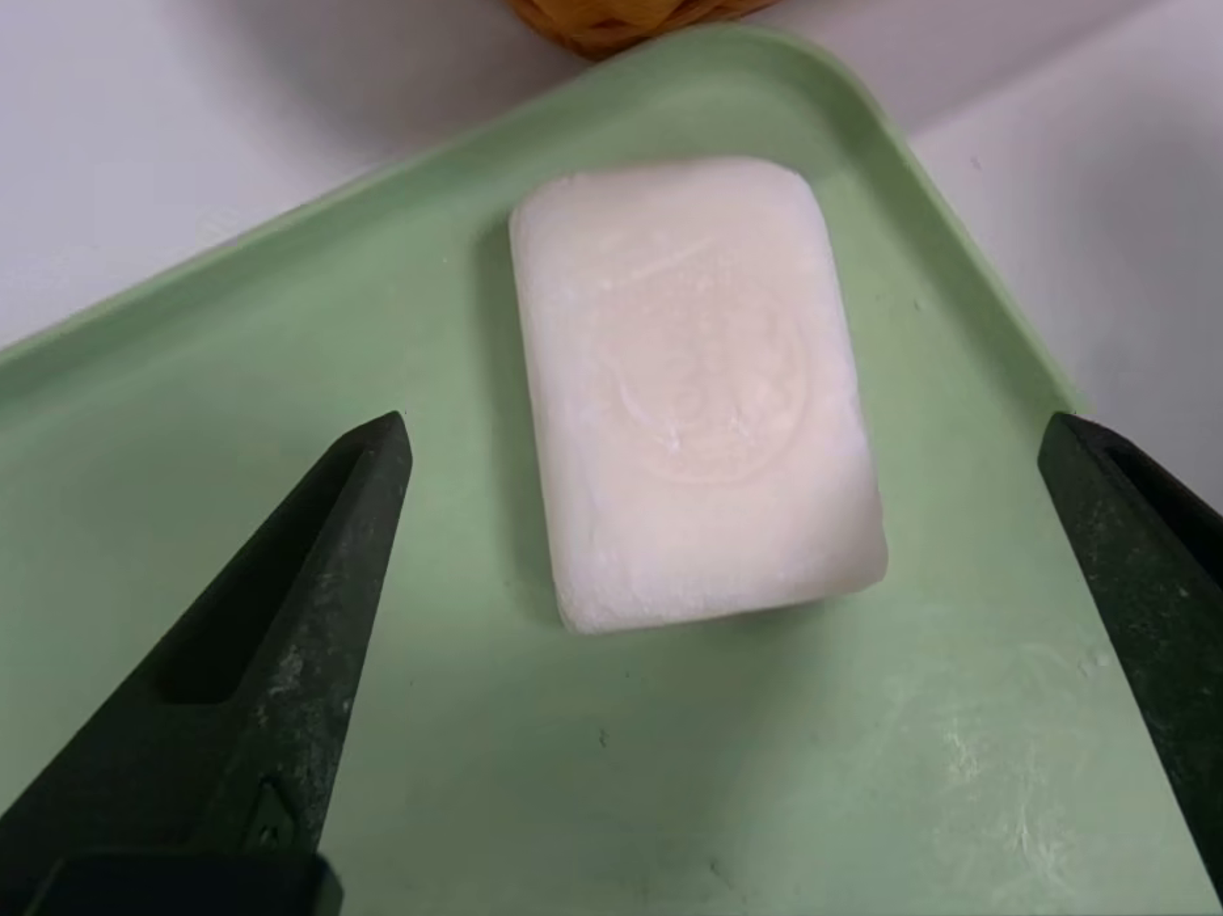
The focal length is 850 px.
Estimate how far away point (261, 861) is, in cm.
6.1
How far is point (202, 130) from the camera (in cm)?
18.5
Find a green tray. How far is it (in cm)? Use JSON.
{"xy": [869, 756], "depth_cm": 16.4}
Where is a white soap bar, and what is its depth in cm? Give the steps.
Location: (700, 429)
Endpoints: (665, 164), (727, 614)
Size in pixels = sqrt((727 - 665)^2 + (614 - 164)^2) = 454 px
Actual size ≈ 8.3 cm
Distance from the camera = focal length * actual size / size in pixels = 850 * 8.3 / 454 = 15.5 cm
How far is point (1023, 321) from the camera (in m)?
0.177
